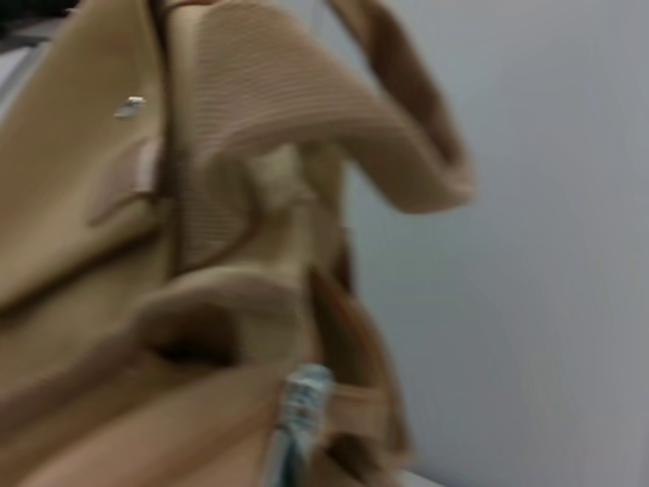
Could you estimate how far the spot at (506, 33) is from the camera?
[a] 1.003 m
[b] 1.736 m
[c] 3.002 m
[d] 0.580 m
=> [d]
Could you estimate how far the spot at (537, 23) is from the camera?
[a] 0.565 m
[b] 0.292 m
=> [a]
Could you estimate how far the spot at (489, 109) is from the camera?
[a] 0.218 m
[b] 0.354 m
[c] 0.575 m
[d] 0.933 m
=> [c]
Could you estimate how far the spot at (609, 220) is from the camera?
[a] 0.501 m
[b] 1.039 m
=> [a]
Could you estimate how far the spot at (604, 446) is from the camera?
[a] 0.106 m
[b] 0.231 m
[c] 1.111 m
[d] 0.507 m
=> [d]
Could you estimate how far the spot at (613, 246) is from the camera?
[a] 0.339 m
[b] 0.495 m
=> [b]
